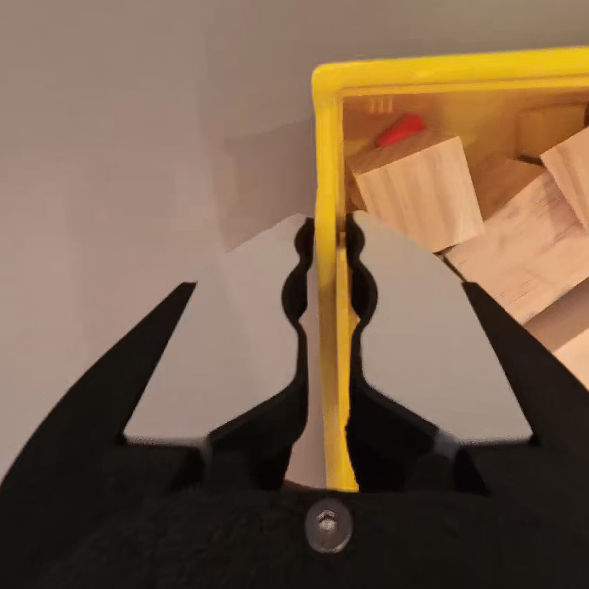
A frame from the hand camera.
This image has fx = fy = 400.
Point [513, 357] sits 7.4 cm from the camera.
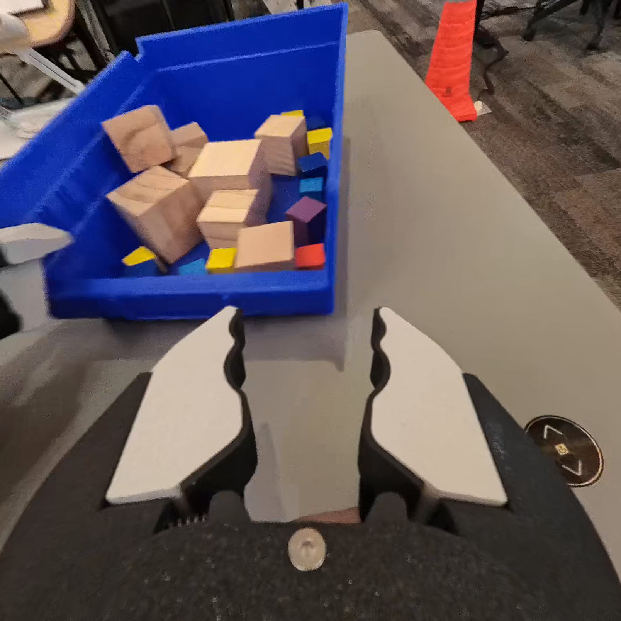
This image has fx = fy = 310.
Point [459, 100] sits 163.9 cm from the camera.
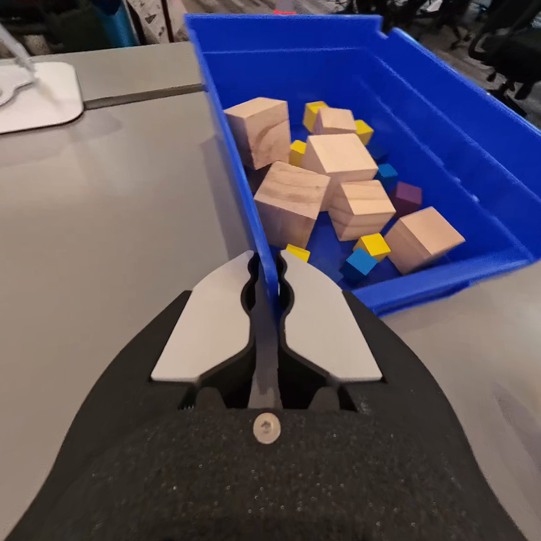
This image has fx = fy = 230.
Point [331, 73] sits 27.2 cm from the camera.
